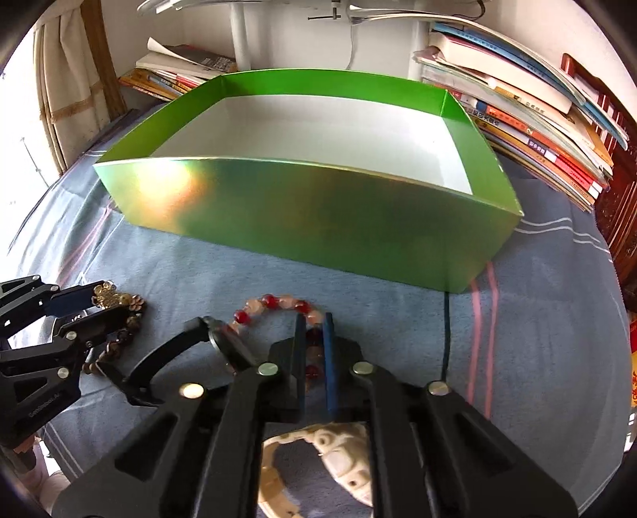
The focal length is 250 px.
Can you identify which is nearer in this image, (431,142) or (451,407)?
(451,407)

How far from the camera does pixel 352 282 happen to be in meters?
0.14

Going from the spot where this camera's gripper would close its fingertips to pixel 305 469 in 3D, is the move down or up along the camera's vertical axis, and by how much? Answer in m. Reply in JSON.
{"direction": "down", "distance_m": 0.064}

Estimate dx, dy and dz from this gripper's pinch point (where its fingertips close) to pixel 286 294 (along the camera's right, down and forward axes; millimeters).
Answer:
(-18, -16, 12)

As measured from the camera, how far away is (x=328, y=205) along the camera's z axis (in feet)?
0.35

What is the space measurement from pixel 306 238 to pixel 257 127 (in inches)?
8.34

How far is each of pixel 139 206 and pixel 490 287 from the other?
0.26m

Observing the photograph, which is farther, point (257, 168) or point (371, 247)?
point (371, 247)

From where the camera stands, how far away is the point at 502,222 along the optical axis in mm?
83

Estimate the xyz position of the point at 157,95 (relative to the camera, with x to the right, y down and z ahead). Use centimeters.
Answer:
(-35.7, -37.1, 37.7)

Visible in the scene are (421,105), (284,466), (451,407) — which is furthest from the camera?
(421,105)

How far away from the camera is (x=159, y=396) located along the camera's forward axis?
0.339ft

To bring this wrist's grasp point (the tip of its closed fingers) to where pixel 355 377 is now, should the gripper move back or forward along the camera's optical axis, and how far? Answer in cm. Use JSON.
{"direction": "back", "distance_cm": 5.4}

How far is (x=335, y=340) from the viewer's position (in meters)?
0.10

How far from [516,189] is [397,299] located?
0.653 feet

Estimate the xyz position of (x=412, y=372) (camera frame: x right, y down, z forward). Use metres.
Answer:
(0.052, 0.060, 0.112)

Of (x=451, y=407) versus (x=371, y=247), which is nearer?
(x=451, y=407)

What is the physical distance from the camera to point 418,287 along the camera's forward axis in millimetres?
141

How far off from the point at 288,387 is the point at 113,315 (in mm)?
123

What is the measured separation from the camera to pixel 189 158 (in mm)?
100

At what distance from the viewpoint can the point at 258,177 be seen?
4.00 inches

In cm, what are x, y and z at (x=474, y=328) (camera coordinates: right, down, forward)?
(9.6, 4.1, 12.0)

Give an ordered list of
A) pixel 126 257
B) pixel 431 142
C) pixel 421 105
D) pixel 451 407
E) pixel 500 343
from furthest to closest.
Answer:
pixel 431 142
pixel 421 105
pixel 126 257
pixel 500 343
pixel 451 407

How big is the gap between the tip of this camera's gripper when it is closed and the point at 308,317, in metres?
0.007

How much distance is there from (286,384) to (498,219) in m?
0.11

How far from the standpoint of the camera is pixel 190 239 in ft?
0.55

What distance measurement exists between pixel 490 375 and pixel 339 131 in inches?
10.57
